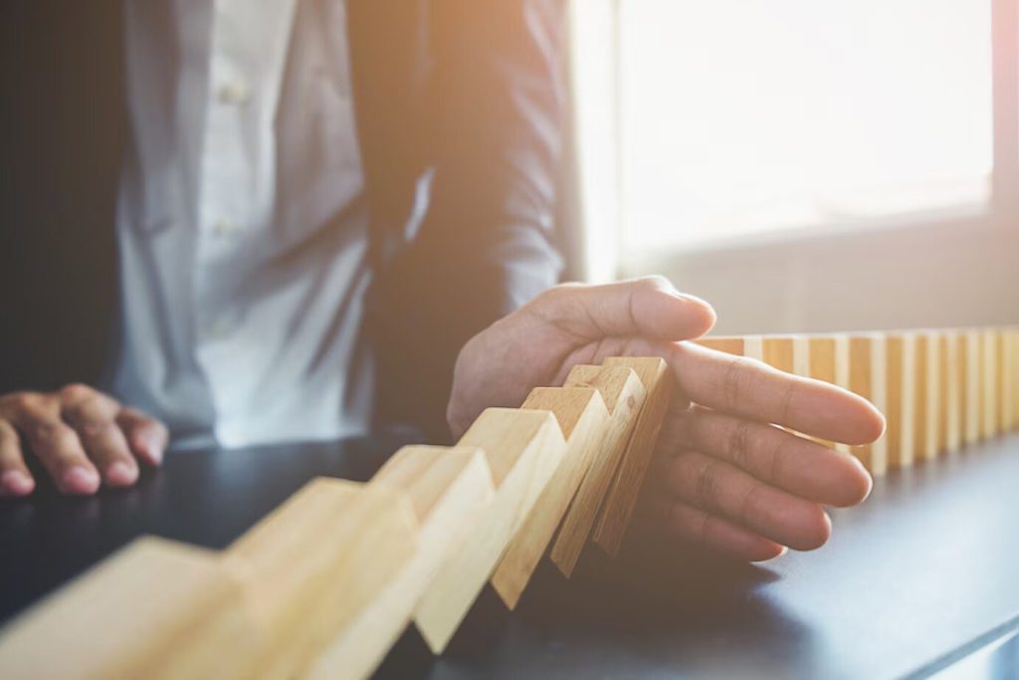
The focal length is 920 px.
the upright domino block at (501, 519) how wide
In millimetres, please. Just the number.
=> 28
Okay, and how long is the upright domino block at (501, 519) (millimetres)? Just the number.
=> 73
